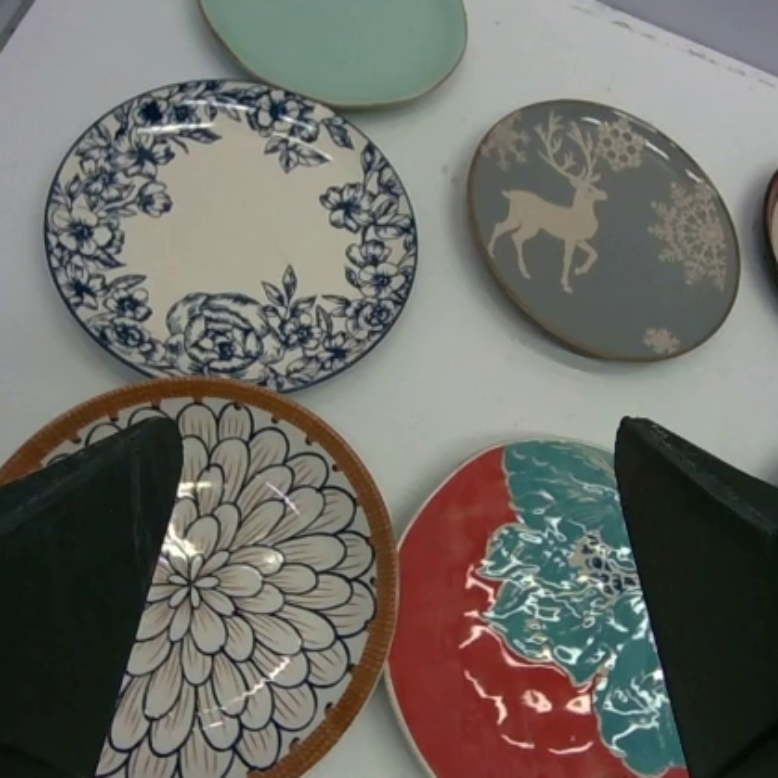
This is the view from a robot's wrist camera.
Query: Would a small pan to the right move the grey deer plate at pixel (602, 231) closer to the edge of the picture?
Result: no
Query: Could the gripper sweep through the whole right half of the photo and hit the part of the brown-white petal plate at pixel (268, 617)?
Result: no
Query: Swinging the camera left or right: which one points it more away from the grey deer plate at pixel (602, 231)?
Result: left
